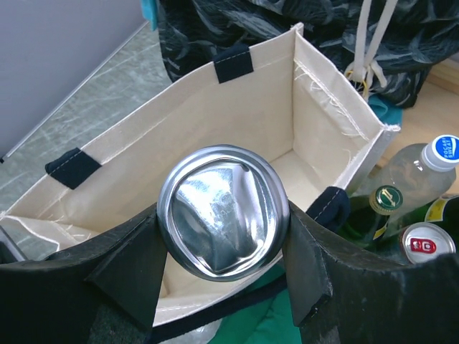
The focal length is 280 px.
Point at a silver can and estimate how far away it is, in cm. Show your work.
Location: (224, 211)
Endpoints: (202, 148), (244, 275)
Size in the image = √((244 - 202)² + (275 - 148)²) = 134 px
True size ≈ 5.4 cm
Depth = focal length × true size / size in the image = 280 × 5.4 / 134 = 11.3 cm
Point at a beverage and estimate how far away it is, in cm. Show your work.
Location: (421, 171)
Endpoints: (396, 153), (436, 197)
Size in the image = √((436 - 396)² + (197 - 153)²) = 59 px
True size ≈ 6.2 cm
Depth = focal length × true size / size in the image = 280 × 6.2 / 59 = 29.4 cm
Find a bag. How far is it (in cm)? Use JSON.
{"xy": [273, 98], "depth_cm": 34.8}
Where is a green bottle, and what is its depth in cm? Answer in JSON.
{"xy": [363, 228], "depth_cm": 32.3}
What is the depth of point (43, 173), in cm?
56.4
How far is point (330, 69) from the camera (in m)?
0.252
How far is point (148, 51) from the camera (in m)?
0.652
